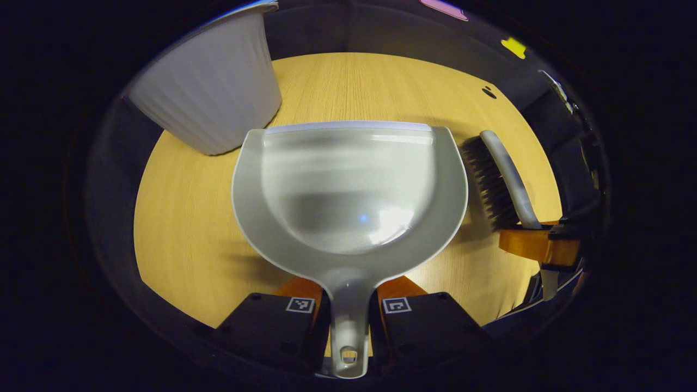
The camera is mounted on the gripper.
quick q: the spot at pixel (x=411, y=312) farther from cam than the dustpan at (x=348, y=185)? No.
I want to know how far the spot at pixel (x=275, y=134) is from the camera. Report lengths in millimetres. 155mm.
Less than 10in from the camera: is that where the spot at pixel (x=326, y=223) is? Yes.
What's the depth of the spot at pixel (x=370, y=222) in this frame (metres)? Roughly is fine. 0.15m.
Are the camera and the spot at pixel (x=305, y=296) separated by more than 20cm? No.
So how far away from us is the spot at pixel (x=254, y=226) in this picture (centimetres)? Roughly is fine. 13cm.
